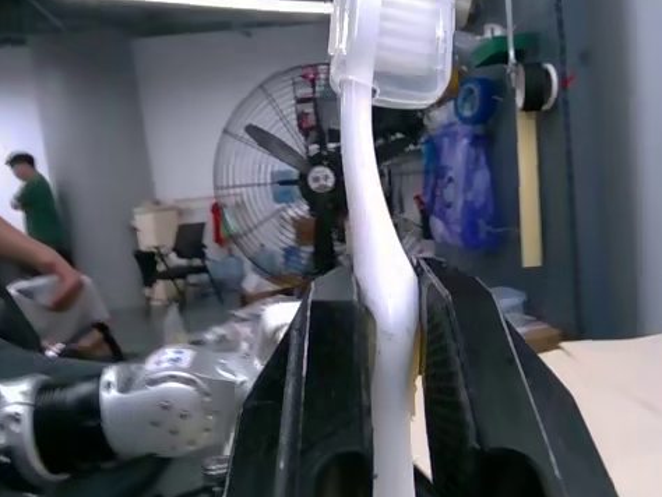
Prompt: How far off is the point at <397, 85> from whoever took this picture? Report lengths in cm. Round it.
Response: Around 12 centimetres

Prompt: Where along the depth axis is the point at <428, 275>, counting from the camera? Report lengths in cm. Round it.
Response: Around 9 centimetres

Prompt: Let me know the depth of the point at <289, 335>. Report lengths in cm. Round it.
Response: Around 7 centimetres

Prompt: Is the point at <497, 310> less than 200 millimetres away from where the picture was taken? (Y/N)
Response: Y

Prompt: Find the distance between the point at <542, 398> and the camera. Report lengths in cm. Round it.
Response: Around 6 centimetres

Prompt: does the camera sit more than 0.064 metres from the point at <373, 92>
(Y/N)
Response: Y

